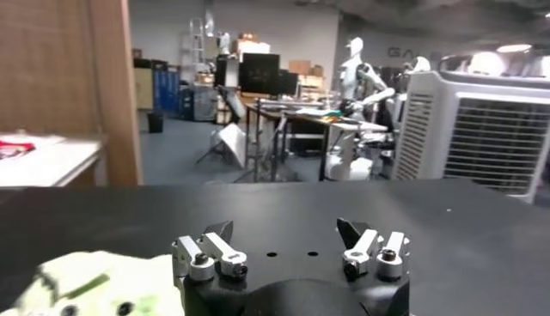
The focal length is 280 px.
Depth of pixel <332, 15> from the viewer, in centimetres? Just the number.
729.6
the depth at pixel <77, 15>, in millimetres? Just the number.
1171
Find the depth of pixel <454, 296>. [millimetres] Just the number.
373
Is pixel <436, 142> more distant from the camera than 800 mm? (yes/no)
yes
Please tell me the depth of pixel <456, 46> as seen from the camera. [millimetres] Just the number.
6528
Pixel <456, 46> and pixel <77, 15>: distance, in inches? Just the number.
300.8
